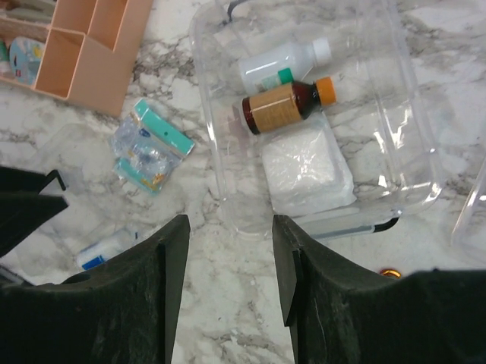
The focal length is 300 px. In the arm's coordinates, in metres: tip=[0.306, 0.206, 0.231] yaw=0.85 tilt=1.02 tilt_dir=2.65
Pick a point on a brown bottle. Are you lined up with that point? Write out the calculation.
Brown bottle: at (285, 105)
Spot straight below the gripper: (299, 215)
Error right in the image ≈ -0.003 m
Error up in the image ≈ 0.116 m
Image right, in the arm's axes = (cos(yaw), sin(yaw)) = (cos(0.85), sin(0.85)) = (0.660, 0.751)
Image up, in the arm's axes = (-sin(yaw), cos(yaw)) = (-0.751, 0.660)
Move = error right × image right + error up × image up = -0.003 × (0.660, 0.751) + 0.116 × (-0.751, 0.660) = (-0.089, 0.074) m
Target = tip + move = (0.306, 0.206) + (-0.089, 0.074) = (0.217, 0.280) m
Length of the move = √((-0.089)² + 0.074²) = 0.116 m
Lined up (within 0.02 m)? 0.116 ≥ 0.02, so no
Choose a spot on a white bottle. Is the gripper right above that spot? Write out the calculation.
White bottle: at (272, 68)
Spot straight below the gripper: (299, 215)
Error right in the image ≈ -0.017 m
Error up in the image ≈ 0.159 m
Image right, in the arm's axes = (cos(yaw), sin(yaw)) = (cos(0.85), sin(0.85)) = (0.660, 0.751)
Image up, in the arm's axes = (-sin(yaw), cos(yaw)) = (-0.751, 0.660)
Move = error right × image right + error up × image up = -0.017 × (0.660, 0.751) + 0.159 × (-0.751, 0.660) = (-0.131, 0.092) m
Target = tip + move = (0.306, 0.206) + (-0.131, 0.092) = (0.175, 0.298) m
Length of the move = √((-0.131)² + 0.092²) = 0.160 m
Lined up (within 0.02 m)? 0.160 ≥ 0.02, so no
